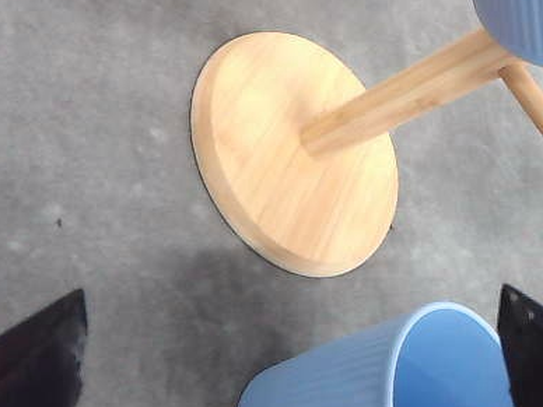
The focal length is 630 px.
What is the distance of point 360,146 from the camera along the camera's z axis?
40.1cm

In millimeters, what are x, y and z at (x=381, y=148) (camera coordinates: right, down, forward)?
(72, -36, 414)

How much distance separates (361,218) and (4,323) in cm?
20.6

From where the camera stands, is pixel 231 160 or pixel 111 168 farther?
pixel 231 160

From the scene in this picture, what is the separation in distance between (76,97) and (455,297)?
0.915 feet

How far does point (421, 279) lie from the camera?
16.50 inches

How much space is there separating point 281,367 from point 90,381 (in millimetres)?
85

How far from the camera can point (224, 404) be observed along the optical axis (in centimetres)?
30.4

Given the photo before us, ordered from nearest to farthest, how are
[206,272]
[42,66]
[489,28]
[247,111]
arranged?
[489,28] → [42,66] → [206,272] → [247,111]

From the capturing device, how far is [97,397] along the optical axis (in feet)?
0.886

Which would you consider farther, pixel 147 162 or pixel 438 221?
pixel 438 221

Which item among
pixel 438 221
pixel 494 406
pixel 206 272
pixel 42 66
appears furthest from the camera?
pixel 438 221

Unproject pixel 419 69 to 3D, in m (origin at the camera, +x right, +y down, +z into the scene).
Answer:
(0.073, -0.066, 0.308)

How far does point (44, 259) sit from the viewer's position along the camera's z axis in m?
0.272

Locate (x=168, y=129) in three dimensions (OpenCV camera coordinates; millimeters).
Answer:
(-53, -39, 329)

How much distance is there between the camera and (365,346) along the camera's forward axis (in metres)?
0.246

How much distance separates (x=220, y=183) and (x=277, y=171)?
0.122ft

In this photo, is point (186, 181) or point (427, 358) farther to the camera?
point (186, 181)

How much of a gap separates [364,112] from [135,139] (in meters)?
0.120

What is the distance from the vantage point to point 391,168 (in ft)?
1.357

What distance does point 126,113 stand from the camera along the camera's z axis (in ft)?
1.040

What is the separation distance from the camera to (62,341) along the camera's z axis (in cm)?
11.3

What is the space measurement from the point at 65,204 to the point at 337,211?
0.156 metres
